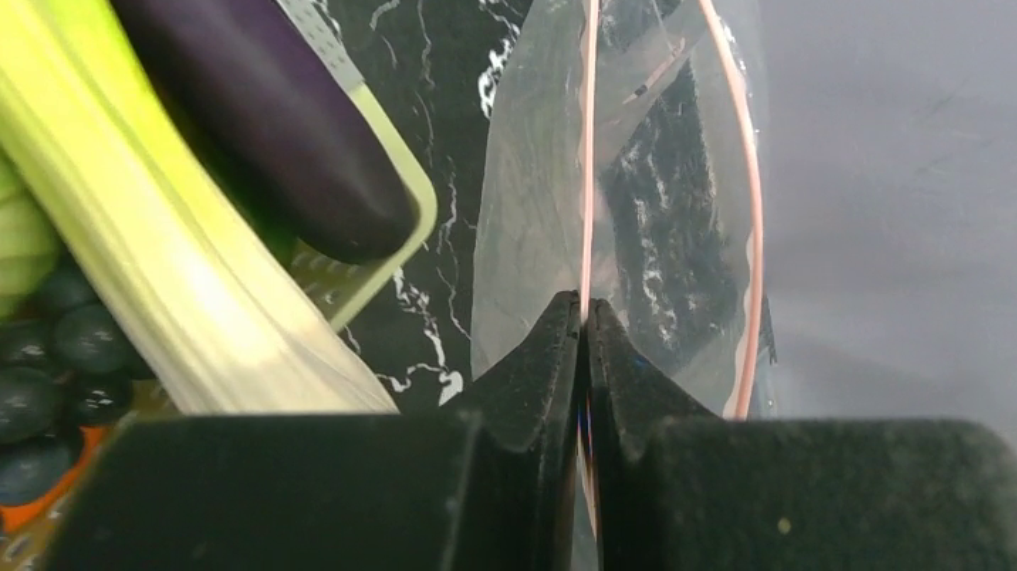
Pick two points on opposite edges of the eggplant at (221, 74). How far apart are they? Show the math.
Actual size: about 4.3 cm
Edges: (182, 107), (288, 20)
Size in the image = sqrt((288 - 182)^2 + (107 - 20)^2) = 137 px
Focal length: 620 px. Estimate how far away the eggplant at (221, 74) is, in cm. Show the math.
Depth = focal length * actual size / size in the image = 620 * 4.3 / 137 = 19.5 cm
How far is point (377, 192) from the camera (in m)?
0.23
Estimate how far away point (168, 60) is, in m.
0.18
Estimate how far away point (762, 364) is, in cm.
70.6
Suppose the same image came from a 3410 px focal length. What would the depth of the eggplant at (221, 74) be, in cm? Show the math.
Depth = focal length * actual size / size in the image = 3410 * 4.3 / 137 = 107.0 cm
